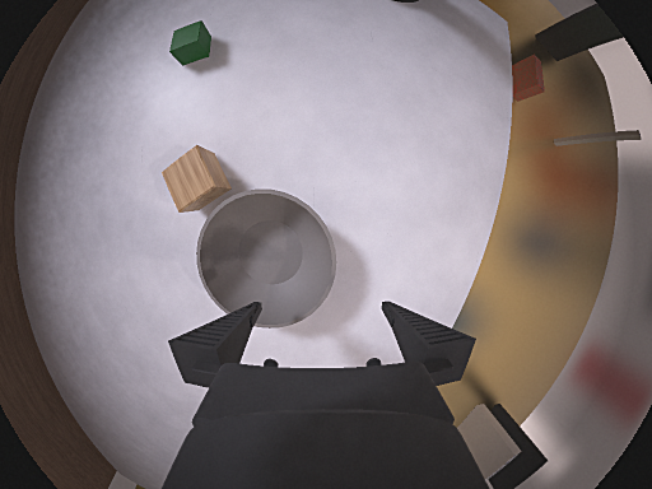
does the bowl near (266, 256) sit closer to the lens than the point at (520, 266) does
yes
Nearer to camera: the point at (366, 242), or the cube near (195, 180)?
the cube near (195, 180)
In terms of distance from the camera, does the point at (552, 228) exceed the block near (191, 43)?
yes
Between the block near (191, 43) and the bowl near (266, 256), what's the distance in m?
0.212 metres
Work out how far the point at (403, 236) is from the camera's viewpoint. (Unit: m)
0.195 metres
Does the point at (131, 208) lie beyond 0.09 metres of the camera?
yes
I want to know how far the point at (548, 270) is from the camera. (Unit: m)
1.232 metres
